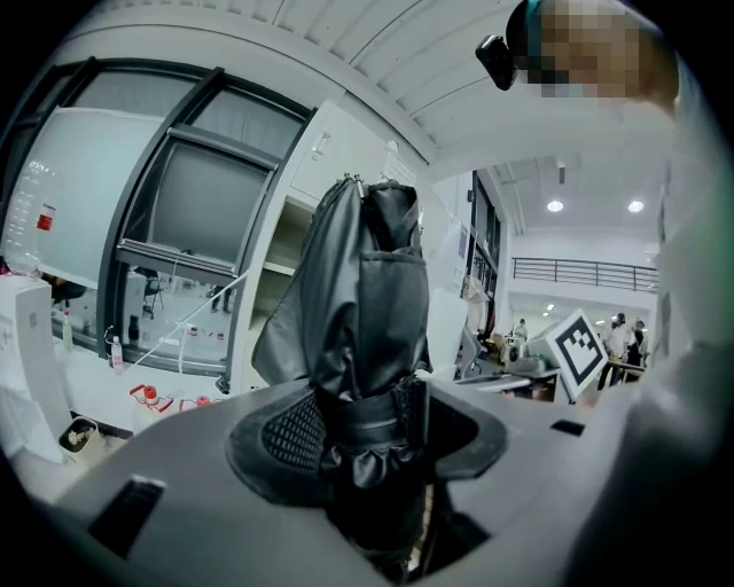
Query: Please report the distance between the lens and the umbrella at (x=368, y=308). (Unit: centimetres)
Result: It's about 7.0 cm away.
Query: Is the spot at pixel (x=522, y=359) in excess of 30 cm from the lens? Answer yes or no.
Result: No.
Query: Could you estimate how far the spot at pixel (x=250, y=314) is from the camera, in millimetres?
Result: It's roughly 433 mm from the lens.
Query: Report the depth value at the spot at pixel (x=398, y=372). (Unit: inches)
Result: The spot at pixel (x=398, y=372) sits about 2.8 in away.
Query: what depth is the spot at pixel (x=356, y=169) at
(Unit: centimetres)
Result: 59.6 cm, roughly.
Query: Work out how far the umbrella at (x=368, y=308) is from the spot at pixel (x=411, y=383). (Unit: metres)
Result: They're about 0.039 m apart.
